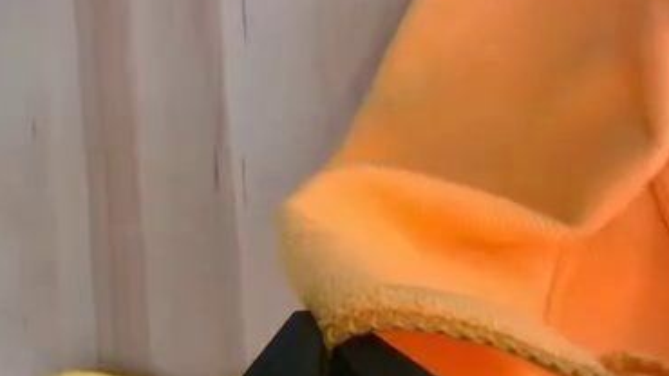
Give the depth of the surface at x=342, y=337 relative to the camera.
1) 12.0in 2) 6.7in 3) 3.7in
3
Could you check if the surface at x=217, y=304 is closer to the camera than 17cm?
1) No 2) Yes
1
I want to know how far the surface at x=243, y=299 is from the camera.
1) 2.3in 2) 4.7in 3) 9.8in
3
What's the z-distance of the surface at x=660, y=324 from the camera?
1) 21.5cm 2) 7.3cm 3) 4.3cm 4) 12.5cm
1
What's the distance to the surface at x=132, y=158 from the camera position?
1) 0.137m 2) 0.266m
2
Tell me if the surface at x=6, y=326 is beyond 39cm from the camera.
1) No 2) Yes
1
